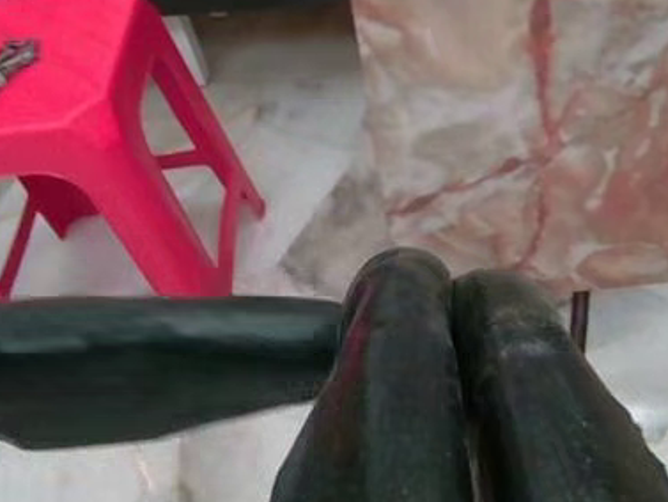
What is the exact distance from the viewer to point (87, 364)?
0.371ft

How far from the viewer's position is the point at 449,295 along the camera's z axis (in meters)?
0.09

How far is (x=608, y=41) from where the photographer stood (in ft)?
1.73

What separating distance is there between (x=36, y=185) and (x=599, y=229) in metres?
0.91

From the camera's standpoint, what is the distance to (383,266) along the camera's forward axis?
9.0cm

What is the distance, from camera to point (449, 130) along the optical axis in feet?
1.96

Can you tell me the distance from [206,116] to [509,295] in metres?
1.00

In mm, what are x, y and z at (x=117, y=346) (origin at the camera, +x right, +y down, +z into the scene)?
(-33, 15, 114)

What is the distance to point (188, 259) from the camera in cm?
89.8

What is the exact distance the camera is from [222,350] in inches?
4.44

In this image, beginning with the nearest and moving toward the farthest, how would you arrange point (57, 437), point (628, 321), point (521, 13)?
point (57, 437), point (521, 13), point (628, 321)

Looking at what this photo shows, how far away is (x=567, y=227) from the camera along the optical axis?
0.67 meters

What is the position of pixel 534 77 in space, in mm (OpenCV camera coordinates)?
(157, -138, 555)

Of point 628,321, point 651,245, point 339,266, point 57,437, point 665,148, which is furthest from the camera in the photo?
point 339,266

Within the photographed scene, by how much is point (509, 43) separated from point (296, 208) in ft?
2.26

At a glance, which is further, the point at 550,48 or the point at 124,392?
the point at 550,48

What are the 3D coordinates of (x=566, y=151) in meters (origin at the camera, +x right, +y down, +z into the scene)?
(0.200, -0.087, 0.605)

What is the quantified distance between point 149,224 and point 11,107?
18.1 cm

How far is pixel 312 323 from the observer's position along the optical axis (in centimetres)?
12.0

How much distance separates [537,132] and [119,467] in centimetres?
70.1

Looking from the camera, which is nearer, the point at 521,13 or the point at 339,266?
the point at 521,13

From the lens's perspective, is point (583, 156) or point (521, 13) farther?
point (583, 156)
